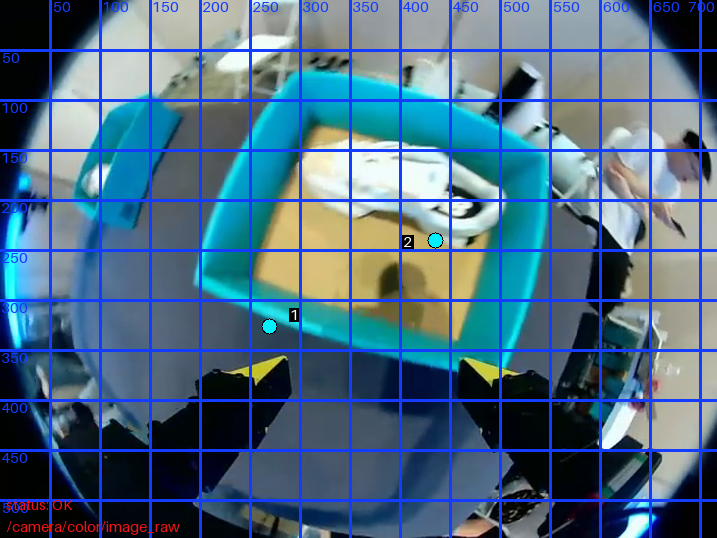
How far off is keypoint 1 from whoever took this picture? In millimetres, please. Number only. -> 354
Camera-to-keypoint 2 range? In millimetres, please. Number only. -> 362
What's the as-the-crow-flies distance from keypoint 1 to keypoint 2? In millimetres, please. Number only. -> 302
